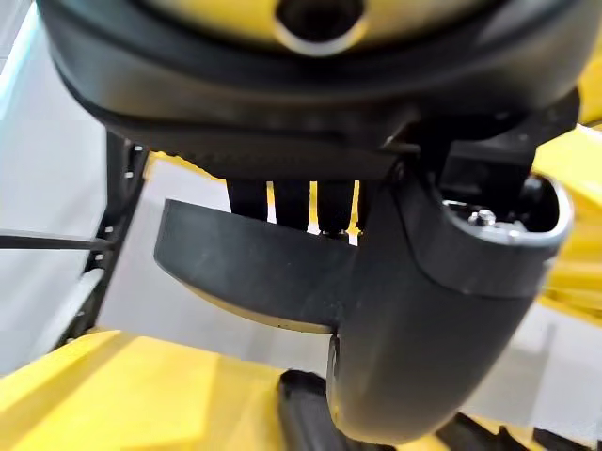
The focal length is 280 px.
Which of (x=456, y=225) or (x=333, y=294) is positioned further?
(x=333, y=294)

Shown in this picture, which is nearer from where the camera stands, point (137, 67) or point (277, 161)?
point (137, 67)

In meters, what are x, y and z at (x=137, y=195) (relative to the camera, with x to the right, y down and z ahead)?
(-0.400, -0.096, 0.655)

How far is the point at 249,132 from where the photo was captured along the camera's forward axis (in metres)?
0.057

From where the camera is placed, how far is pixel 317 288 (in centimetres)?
8.3

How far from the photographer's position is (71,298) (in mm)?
561

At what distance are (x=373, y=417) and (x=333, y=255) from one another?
0.049 metres

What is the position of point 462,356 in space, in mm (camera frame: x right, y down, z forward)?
(34, 27, 64)

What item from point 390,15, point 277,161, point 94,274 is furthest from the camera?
point 94,274

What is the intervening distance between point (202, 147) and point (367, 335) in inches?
2.32

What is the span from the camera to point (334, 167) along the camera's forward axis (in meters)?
0.068

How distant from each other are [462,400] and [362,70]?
0.079 m

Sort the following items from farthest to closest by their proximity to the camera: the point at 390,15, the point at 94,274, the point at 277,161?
1. the point at 94,274
2. the point at 277,161
3. the point at 390,15

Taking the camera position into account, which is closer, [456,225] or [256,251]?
[456,225]

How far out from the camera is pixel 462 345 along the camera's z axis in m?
0.063

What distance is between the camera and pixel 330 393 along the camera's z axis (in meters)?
0.095

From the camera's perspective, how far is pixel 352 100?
0.048 meters

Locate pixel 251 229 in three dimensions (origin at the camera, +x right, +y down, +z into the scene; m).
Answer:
(-0.019, -0.003, 0.089)

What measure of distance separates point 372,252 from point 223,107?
0.145 ft

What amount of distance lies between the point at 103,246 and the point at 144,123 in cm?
70.6

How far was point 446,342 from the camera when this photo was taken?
0.064 meters

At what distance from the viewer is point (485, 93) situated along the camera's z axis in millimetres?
47

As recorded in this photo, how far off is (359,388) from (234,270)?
0.164ft
